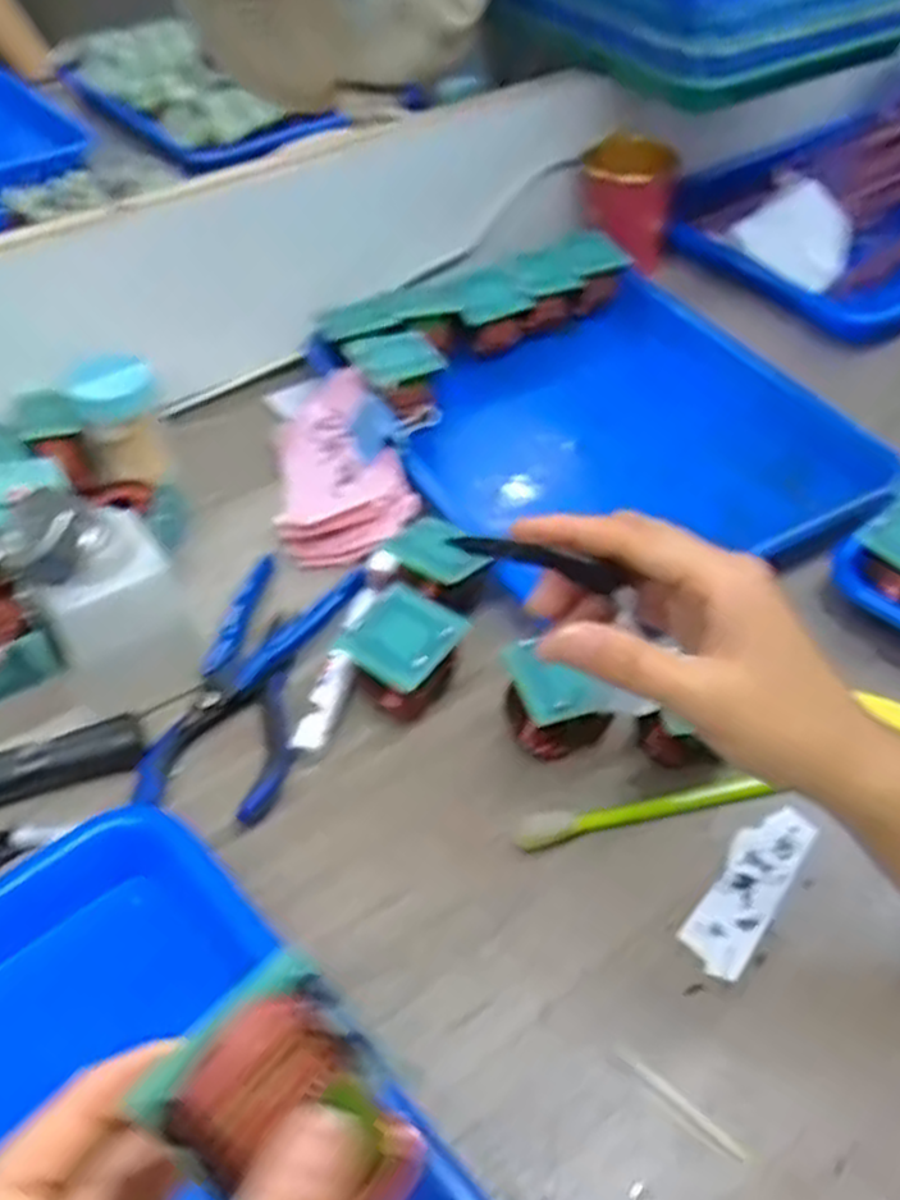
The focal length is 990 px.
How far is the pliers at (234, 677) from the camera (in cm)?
47.6
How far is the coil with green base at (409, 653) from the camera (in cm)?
46.4
